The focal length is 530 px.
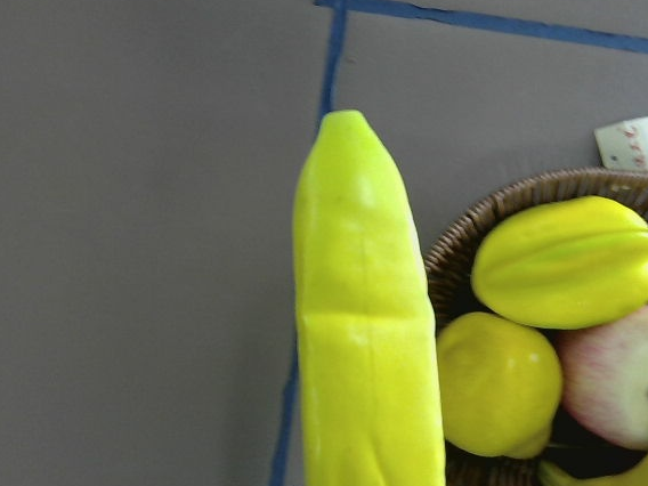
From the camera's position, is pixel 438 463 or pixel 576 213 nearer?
pixel 438 463

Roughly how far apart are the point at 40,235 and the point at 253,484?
216 millimetres

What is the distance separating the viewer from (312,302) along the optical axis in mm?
119

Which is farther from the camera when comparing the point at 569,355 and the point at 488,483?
the point at 488,483

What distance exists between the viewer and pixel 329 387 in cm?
11.2

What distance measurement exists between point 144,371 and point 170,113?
0.170 meters

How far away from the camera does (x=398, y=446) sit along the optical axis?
0.107m

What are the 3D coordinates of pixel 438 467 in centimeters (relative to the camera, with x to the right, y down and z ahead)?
(2.4, 4.7, 11.0)

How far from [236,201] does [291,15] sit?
4.97 inches

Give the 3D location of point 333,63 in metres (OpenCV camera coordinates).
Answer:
(0.006, -0.117, 0.343)

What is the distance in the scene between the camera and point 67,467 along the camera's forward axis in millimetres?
351

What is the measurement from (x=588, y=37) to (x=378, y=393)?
1.079 ft

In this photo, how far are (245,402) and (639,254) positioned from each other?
0.250 metres

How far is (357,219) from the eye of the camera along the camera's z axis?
0.119 m

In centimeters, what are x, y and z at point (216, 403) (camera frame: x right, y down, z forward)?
(-7.1, 10.6, 35.0)

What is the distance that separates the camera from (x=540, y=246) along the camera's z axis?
279 mm

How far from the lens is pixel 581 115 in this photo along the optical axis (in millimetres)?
344

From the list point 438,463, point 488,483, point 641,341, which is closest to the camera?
point 438,463

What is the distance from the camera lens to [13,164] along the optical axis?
344 mm

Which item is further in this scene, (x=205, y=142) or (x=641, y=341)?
(x=205, y=142)

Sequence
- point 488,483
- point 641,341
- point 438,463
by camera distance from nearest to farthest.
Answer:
1. point 438,463
2. point 641,341
3. point 488,483

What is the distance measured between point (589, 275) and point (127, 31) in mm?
316

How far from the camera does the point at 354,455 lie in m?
0.107
